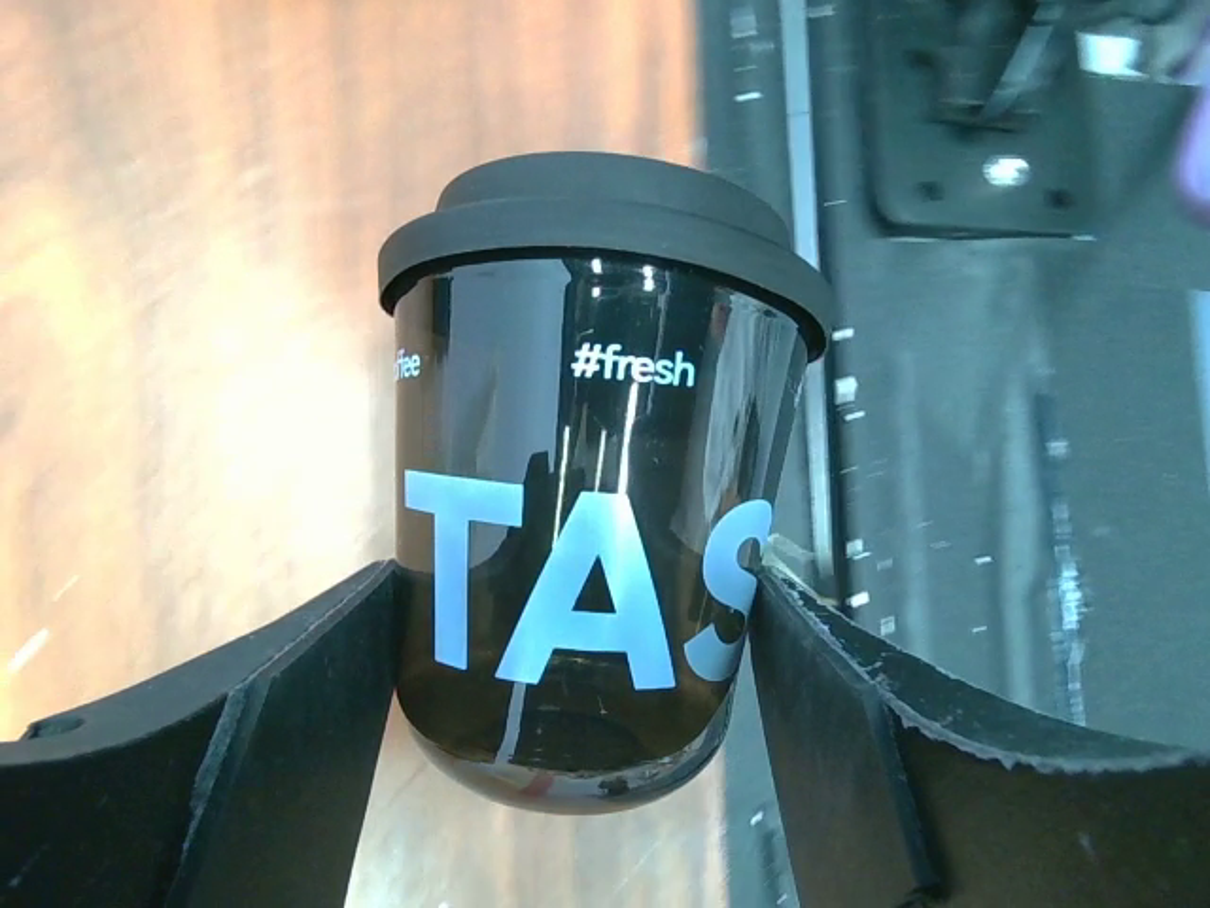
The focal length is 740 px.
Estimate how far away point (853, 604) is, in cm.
19.7
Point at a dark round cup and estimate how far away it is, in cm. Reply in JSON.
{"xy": [607, 313], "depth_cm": 10.6}
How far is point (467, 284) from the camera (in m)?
0.112
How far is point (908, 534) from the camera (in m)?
0.201
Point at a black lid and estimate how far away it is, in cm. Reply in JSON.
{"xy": [564, 199], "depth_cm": 10.4}
